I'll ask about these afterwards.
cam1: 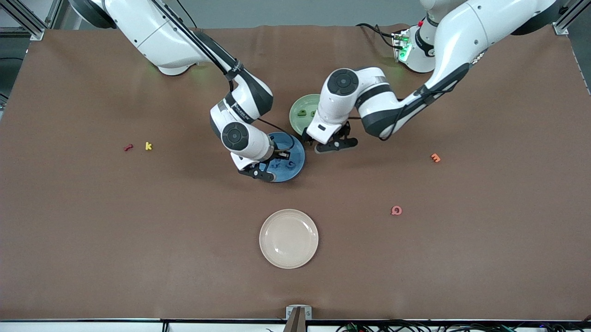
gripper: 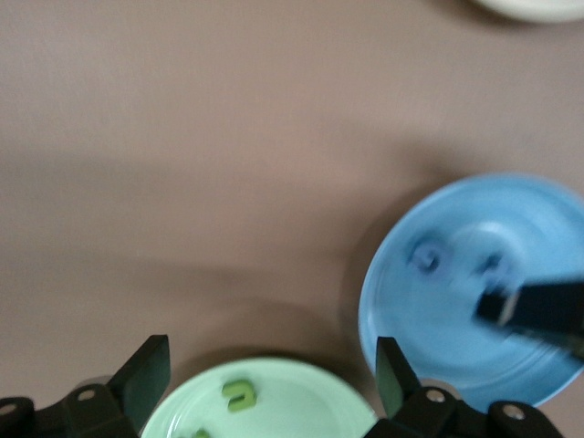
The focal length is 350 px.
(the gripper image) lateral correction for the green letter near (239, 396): left: 4 centimetres
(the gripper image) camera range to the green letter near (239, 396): 29 centimetres
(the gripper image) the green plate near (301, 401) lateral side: right
